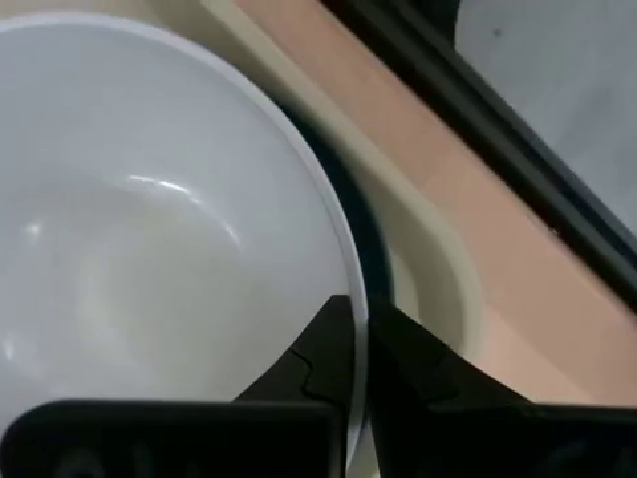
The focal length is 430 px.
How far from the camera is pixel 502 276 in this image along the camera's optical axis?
0.697ft

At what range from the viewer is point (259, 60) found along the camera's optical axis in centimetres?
17.1

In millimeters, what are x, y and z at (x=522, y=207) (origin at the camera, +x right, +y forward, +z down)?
(100, 216, -15)

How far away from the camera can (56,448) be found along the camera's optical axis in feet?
0.116

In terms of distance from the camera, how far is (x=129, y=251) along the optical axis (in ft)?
0.480

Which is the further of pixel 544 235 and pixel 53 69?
pixel 544 235

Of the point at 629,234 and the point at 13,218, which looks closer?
the point at 13,218

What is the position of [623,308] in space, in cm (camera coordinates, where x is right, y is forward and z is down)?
(15.7, 22.8, 3.6)

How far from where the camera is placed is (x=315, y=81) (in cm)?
18.7

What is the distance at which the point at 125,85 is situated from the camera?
0.113 metres

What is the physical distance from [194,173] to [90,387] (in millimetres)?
84

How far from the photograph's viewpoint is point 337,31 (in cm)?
19.3

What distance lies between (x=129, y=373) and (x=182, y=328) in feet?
0.084

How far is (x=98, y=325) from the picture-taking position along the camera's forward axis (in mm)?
148

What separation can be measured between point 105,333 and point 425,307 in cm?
12.8

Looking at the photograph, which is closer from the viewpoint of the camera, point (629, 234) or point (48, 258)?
point (48, 258)

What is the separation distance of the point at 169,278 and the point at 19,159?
0.193ft

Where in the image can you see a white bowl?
(96, 252)
